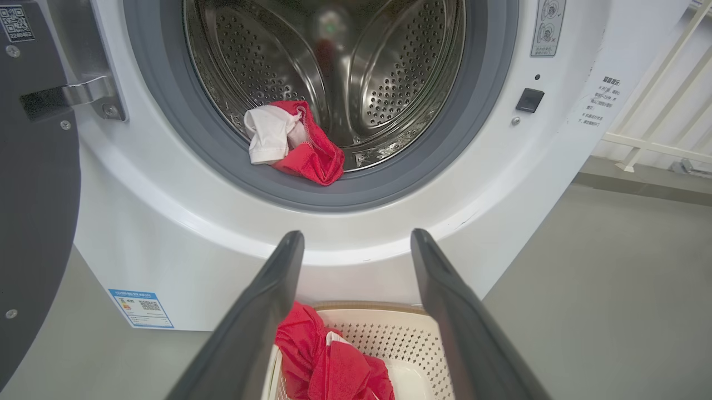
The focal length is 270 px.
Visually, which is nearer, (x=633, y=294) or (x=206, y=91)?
(x=206, y=91)

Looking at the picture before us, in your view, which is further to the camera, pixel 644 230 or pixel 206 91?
pixel 644 230

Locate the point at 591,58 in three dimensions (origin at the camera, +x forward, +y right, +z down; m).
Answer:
(0.233, 0.212, -0.143)

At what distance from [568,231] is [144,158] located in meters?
1.21

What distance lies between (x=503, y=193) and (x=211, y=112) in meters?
0.35

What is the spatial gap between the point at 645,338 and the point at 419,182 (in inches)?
31.75

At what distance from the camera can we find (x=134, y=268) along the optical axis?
0.35m

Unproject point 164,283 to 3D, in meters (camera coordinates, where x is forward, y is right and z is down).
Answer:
(0.378, -0.275, 0.098)

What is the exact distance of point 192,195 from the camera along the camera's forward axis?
30.8 centimetres

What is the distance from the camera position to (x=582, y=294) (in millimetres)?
727

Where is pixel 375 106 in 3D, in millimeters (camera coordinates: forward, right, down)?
(613, 42, -246)

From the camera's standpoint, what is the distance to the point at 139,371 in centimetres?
42.6

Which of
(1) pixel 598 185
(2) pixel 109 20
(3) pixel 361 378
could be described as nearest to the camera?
(2) pixel 109 20

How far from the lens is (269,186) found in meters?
0.31

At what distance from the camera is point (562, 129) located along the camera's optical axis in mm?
273

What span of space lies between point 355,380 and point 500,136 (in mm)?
361

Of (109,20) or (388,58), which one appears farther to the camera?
(388,58)

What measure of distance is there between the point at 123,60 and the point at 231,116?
0.396 ft

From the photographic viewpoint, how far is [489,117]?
0.921 feet

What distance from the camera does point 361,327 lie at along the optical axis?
1.501 ft

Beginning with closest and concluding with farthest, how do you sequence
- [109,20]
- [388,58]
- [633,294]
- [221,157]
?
[109,20]
[221,157]
[388,58]
[633,294]

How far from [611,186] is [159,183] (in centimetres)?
183.8

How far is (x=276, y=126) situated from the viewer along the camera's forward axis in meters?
0.35
